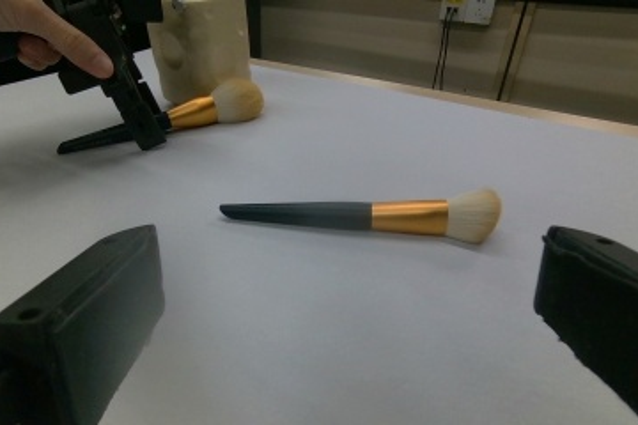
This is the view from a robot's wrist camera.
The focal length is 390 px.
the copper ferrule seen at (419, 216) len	44 mm
